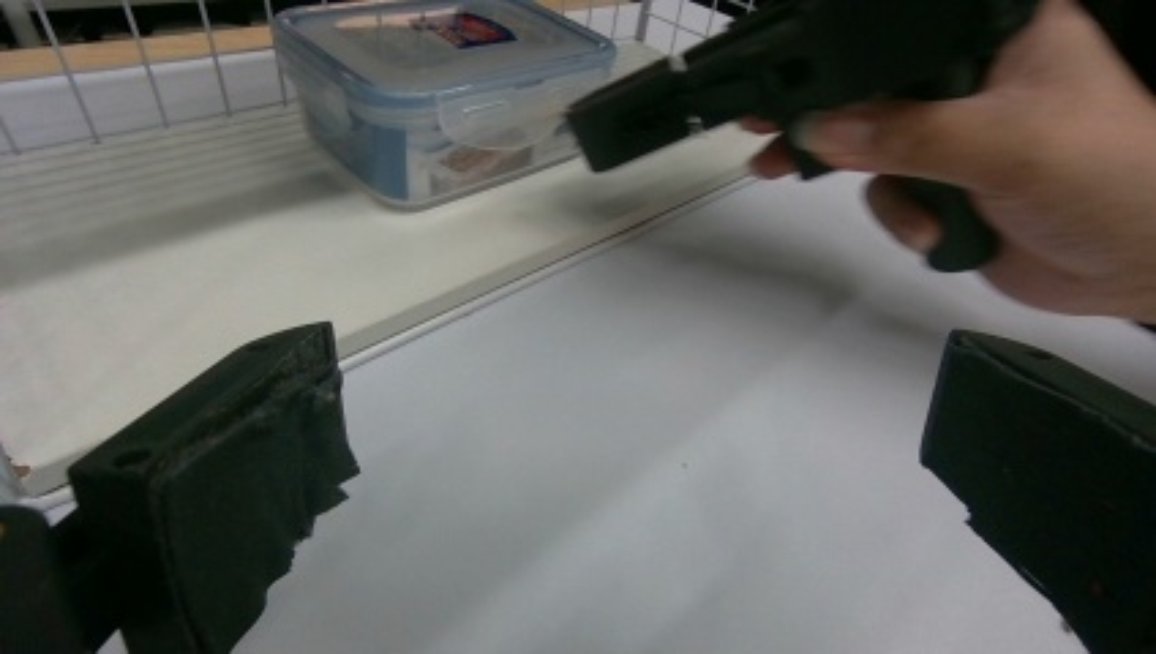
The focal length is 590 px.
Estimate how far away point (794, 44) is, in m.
0.166
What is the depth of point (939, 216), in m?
0.204
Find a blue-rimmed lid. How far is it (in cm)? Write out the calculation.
Position in the image: (418, 47)
Endpoints: (318, 58), (612, 45)
Size in the image = √((612 − 318)² + (58 − 45)²) = 294 px
Real size ≈ 12.1 cm
Distance = focal length × real size / size in the image = 590 × 12.1 / 294 = 24.3 cm
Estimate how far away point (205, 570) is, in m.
0.061
